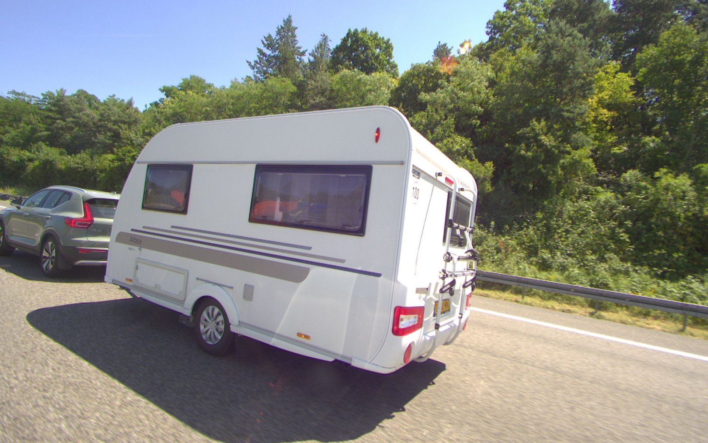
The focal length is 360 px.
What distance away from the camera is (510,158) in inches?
97.1

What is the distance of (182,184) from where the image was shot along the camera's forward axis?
429cm

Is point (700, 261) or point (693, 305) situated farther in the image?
point (700, 261)

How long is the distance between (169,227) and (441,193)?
10.8 feet

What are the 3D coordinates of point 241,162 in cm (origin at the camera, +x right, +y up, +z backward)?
(-120, 69, -383)

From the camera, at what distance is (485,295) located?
8.04 feet

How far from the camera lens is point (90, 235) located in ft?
19.0

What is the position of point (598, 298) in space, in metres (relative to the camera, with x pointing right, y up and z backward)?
(7.02, -1.87, -10.51)

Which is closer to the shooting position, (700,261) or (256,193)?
(256,193)

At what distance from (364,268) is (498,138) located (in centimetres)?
134

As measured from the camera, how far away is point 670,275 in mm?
12886

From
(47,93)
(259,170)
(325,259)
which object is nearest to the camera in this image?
(325,259)

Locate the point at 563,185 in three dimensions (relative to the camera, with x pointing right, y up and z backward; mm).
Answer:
(10458, 2226, -18341)

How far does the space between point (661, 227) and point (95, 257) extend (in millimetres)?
17543

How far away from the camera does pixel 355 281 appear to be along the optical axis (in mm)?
2969

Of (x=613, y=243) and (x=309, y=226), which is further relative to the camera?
(x=613, y=243)

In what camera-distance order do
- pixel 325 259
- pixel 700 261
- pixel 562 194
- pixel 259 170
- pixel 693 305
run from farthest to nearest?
pixel 562 194, pixel 700 261, pixel 693 305, pixel 259 170, pixel 325 259

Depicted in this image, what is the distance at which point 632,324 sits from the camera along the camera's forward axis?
32.4ft

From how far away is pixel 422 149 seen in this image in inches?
109

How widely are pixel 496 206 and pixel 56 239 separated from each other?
732cm

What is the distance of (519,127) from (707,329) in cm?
1291

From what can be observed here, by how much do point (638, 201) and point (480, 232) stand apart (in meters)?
17.1

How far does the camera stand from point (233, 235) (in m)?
3.79
